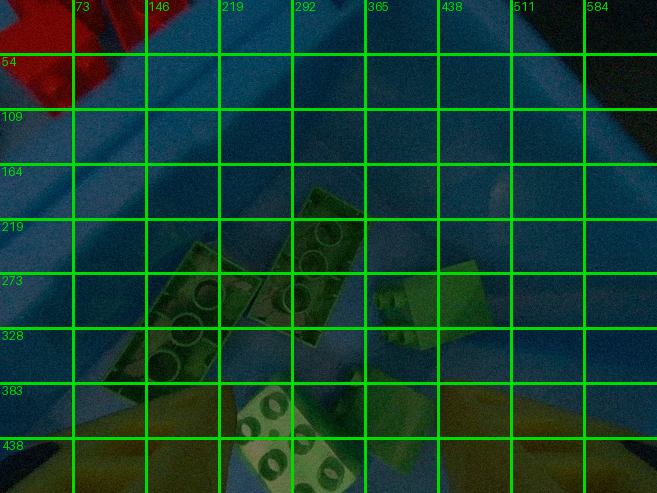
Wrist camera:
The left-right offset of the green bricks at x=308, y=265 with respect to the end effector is 1.1 cm to the left.
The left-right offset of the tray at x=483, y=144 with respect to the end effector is 4.7 cm to the right.
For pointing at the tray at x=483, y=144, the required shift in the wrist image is up.
